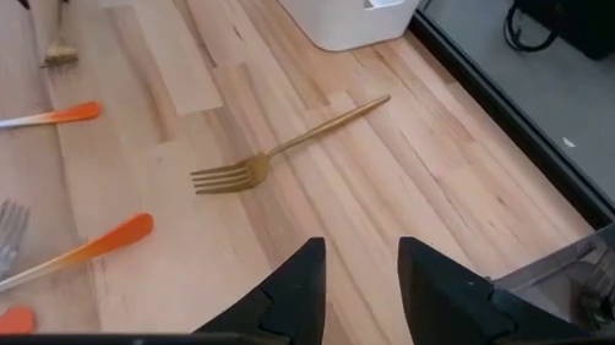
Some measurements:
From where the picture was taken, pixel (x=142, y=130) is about 342mm away.
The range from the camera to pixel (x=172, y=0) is 457mm.
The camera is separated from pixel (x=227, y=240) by 291mm.
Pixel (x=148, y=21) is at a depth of 430mm.
